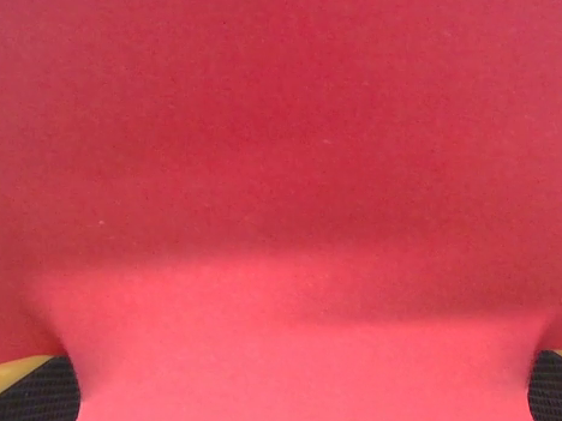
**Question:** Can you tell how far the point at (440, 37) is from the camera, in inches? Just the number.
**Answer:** 2.6

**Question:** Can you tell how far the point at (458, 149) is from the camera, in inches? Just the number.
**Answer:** 2.9

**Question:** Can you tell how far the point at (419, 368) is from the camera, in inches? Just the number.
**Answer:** 3.7

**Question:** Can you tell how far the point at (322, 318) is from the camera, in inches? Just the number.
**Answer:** 3.4

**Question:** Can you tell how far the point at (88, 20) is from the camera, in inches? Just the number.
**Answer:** 2.6

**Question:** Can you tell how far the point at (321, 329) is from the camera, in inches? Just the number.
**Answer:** 3.5

